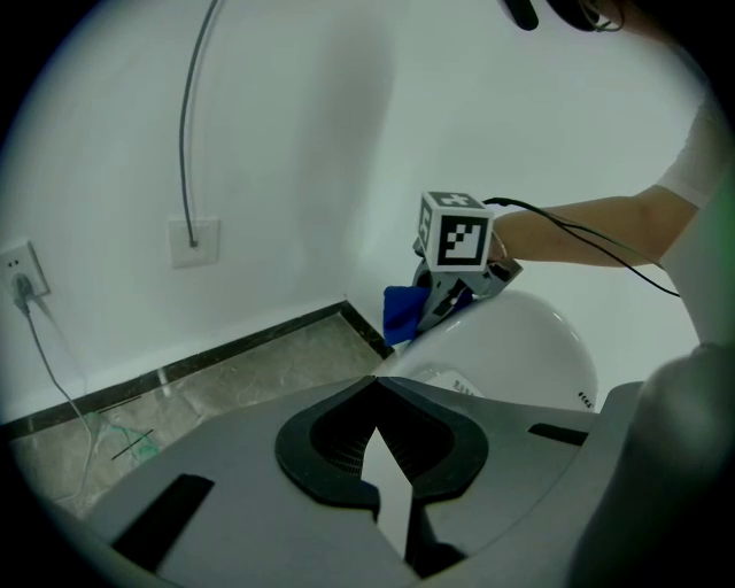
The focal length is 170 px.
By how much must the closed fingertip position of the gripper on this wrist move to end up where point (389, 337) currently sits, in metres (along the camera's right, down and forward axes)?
(0.020, 0.017, 0.158)

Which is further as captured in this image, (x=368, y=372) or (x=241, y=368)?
(x=368, y=372)

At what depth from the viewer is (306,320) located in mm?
700

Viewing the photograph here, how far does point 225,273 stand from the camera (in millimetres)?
309

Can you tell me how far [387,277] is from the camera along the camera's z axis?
72.1cm

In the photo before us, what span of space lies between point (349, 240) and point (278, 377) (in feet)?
1.729

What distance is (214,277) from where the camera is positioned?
29.0cm

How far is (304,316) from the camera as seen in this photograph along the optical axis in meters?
0.672

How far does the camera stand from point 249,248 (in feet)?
1.050

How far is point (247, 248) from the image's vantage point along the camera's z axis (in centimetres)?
31.6

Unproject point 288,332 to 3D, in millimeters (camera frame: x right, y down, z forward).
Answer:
(-337, 162, 650)

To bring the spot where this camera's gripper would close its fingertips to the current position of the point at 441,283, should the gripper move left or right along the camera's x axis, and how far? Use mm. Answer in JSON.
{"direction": "right", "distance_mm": 86}

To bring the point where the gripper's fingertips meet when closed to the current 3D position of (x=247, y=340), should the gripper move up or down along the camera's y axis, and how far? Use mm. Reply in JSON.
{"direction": "down", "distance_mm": 102}

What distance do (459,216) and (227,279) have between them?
0.443 metres

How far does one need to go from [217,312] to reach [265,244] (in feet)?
0.710

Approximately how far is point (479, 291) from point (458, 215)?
0.346 ft

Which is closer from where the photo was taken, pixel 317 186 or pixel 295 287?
pixel 317 186

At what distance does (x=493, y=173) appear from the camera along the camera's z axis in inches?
17.25

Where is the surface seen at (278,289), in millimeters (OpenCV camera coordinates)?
(-276, -8, 472)

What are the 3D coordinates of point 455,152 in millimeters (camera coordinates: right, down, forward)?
(291, -495, 476)

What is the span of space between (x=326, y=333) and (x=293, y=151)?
0.685m

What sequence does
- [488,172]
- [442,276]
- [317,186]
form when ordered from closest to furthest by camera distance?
[442,276] < [317,186] < [488,172]

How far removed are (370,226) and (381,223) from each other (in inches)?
2.63

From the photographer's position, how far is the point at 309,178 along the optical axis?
1.039 ft

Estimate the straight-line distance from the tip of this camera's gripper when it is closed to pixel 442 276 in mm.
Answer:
160

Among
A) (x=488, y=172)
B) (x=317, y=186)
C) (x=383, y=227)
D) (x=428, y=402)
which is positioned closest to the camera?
(x=428, y=402)

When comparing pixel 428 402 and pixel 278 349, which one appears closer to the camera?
pixel 428 402
